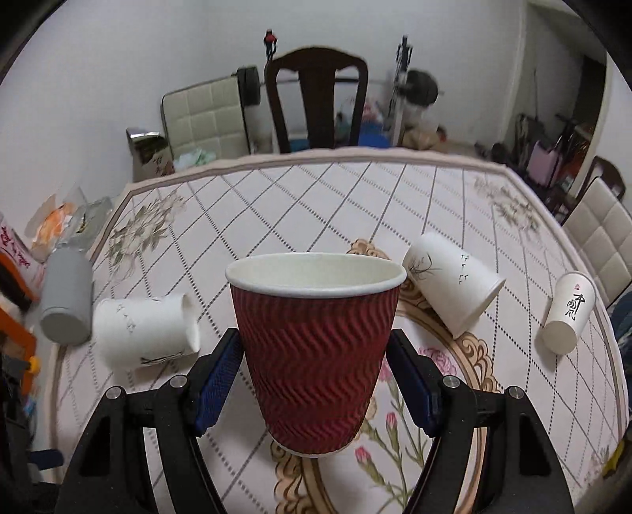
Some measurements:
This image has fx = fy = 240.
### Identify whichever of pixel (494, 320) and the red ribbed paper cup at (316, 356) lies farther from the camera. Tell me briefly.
Probably pixel (494, 320).

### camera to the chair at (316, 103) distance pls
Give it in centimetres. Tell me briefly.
Depth: 83.0 cm.

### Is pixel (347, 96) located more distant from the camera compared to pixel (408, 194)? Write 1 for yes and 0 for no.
1

